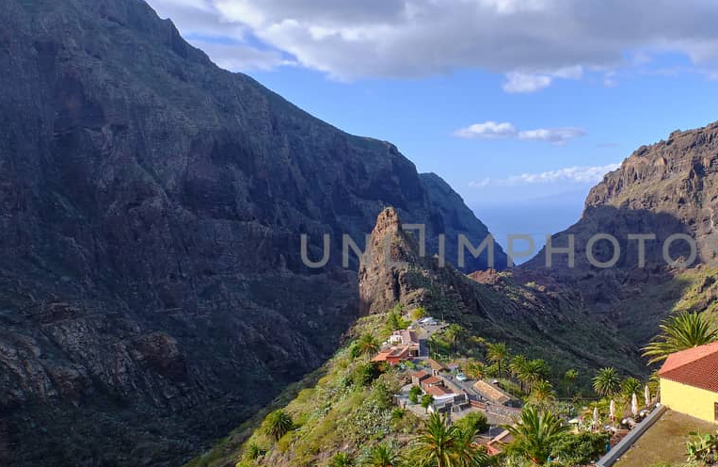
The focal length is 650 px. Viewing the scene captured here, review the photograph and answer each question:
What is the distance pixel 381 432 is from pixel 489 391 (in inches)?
330

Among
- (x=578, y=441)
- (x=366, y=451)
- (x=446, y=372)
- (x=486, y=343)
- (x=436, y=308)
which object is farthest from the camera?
(x=436, y=308)

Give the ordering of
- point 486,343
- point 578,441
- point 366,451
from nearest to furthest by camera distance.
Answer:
1. point 578,441
2. point 366,451
3. point 486,343

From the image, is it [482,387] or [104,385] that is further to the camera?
[104,385]

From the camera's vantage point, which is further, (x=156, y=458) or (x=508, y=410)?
(x=156, y=458)

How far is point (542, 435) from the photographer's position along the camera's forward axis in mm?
24563

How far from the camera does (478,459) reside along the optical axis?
29922 mm

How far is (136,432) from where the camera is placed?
7587 centimetres

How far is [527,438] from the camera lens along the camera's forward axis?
24.9 meters

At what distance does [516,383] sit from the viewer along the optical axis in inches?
2018

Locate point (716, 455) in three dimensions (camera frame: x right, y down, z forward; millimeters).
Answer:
(8792, 5513, 14254)

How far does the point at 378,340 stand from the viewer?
6862cm

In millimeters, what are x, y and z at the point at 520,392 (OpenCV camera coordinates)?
(12792, 12420, 48535)

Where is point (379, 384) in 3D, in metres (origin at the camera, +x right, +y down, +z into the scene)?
(2.06, 11.55, 49.90)

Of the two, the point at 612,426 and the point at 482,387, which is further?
the point at 482,387

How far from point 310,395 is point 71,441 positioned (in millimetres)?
25524

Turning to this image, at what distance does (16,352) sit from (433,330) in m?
44.5

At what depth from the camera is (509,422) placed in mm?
39468

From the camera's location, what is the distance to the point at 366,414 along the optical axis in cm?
4633

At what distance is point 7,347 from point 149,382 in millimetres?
15775

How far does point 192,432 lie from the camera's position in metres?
81.6

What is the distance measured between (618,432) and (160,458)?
55.6 meters

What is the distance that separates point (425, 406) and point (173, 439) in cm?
4289
